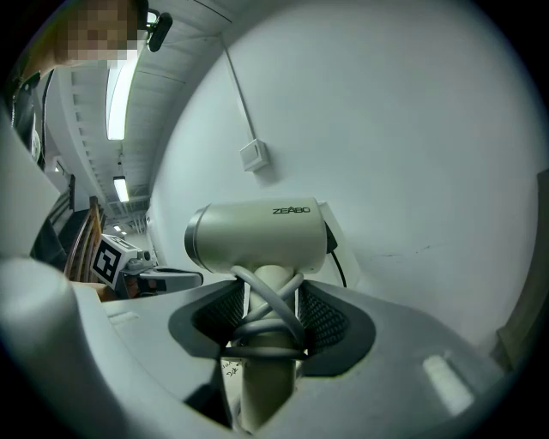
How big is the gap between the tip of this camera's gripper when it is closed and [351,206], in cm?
30.9

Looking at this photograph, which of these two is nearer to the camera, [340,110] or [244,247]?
[244,247]

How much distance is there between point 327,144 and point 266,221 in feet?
1.103

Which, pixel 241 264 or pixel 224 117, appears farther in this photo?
pixel 224 117

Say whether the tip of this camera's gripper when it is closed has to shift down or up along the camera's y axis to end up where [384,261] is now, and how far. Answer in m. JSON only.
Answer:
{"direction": "down", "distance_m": 0.064}

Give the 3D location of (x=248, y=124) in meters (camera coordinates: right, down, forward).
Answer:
(-0.098, -0.365, 0.434)

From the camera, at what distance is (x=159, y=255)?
259.8 centimetres

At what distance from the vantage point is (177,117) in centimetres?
84.9

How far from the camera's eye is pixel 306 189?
37.5 centimetres

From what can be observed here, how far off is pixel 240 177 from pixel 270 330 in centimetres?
53.0

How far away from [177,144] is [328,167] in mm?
1233

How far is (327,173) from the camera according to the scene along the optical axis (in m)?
0.331

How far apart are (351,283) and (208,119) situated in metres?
0.924

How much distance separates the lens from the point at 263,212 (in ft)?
0.316

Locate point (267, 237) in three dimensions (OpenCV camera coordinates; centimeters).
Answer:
(-0.5, 1.4, 9.1)

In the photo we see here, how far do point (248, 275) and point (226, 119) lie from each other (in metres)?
0.685

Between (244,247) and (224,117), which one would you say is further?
(224,117)

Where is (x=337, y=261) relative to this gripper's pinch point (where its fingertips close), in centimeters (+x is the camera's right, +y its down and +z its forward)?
(10.8, 1.6, 8.0)

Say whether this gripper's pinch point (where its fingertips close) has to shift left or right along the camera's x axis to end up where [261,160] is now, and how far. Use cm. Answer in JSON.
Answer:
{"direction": "left", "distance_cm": 3.3}

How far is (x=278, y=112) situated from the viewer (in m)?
0.365

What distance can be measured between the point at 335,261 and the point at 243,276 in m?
0.161

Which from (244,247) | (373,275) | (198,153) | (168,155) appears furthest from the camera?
(168,155)

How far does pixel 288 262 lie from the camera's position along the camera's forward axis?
9.3 centimetres

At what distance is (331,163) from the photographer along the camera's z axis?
0.318 m

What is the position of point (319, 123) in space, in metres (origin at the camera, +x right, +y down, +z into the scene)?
(0.130, -0.271, 0.307)

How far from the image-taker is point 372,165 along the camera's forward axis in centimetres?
26.1

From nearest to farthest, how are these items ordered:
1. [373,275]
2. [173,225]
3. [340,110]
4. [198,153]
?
1. [340,110]
2. [373,275]
3. [198,153]
4. [173,225]
